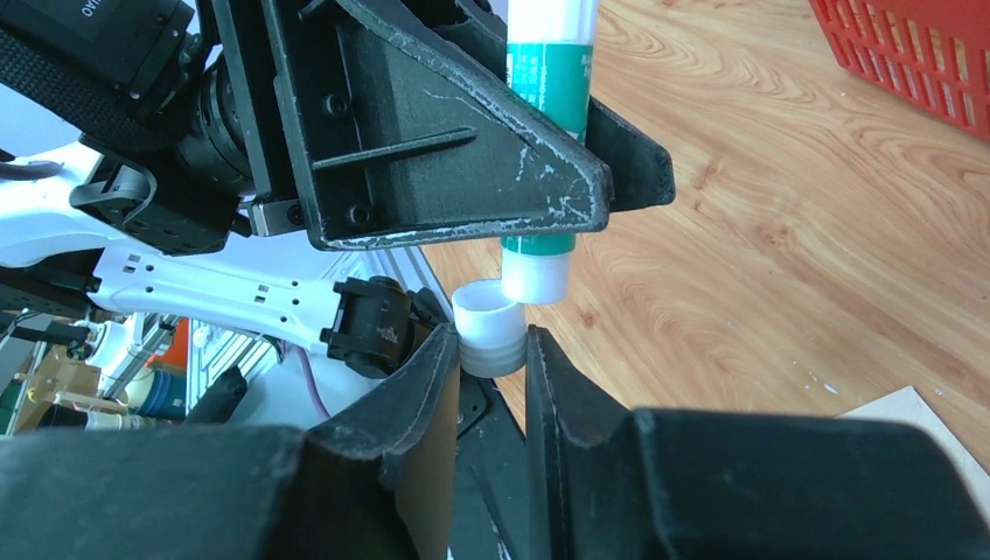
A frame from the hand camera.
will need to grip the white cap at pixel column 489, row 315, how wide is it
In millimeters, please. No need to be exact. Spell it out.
eighteen millimetres
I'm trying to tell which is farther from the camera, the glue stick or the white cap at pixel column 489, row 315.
the white cap
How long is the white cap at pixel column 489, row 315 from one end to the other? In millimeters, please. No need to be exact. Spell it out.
twenty-seven millimetres
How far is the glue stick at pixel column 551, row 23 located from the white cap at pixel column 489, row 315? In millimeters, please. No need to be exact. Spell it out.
sixty-nine millimetres
